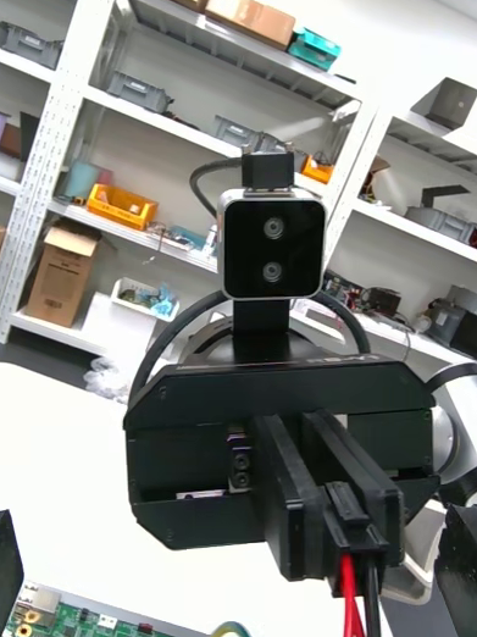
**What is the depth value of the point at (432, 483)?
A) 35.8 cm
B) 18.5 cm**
B) 18.5 cm

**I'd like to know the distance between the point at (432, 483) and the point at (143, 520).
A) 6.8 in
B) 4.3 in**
B) 4.3 in

